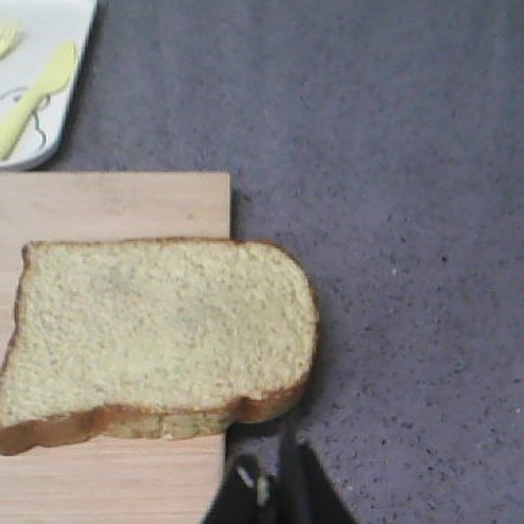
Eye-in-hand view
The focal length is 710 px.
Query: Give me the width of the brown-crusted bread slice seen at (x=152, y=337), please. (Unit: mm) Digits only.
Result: 139
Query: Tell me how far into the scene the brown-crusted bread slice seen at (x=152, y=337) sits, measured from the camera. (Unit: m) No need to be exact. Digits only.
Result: 0.33
